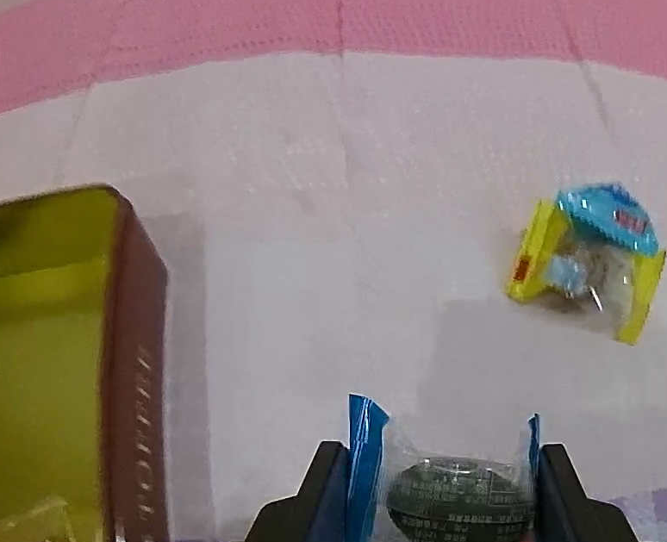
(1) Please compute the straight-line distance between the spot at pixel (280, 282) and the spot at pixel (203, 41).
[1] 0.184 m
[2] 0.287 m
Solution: [1] 0.184 m
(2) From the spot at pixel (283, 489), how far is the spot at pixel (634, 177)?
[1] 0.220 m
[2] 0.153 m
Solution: [1] 0.220 m
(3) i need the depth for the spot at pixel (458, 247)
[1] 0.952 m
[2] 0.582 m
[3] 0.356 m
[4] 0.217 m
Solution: [4] 0.217 m
